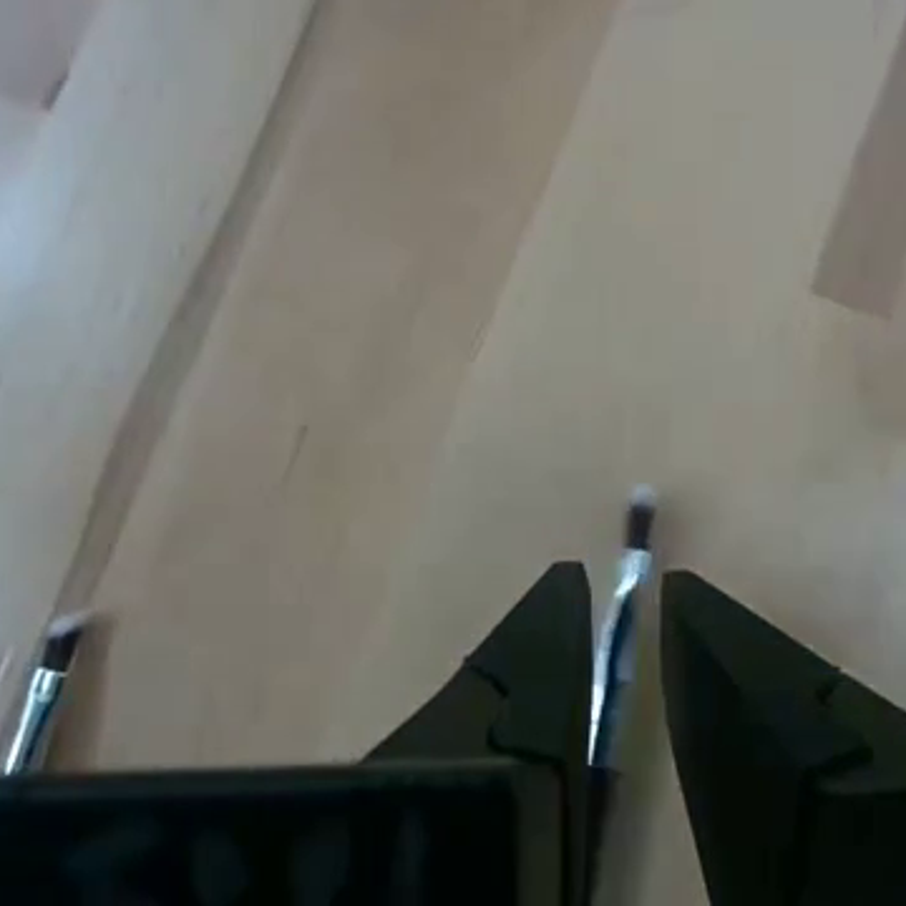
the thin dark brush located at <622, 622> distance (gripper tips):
0.8 centimetres
